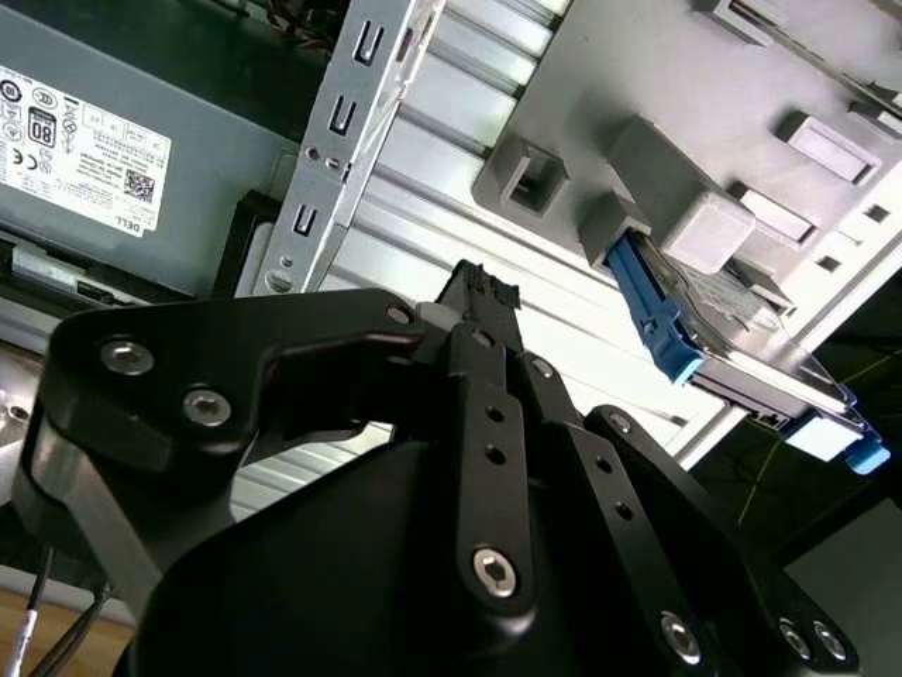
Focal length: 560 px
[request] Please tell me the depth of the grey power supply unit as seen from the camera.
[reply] 19 centimeters
